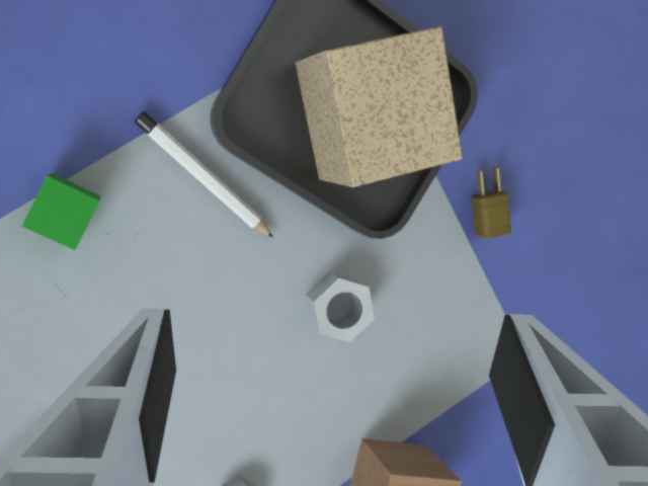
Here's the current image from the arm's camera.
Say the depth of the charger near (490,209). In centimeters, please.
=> 45.8 centimeters.
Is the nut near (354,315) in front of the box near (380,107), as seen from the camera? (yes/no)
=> No.
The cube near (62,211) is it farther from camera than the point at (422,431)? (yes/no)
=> No.
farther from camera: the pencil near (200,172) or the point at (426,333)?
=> The point at (426,333).
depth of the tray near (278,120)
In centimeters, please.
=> 41.9 centimeters.
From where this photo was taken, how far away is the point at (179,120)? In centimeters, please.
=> 40.3 centimeters.
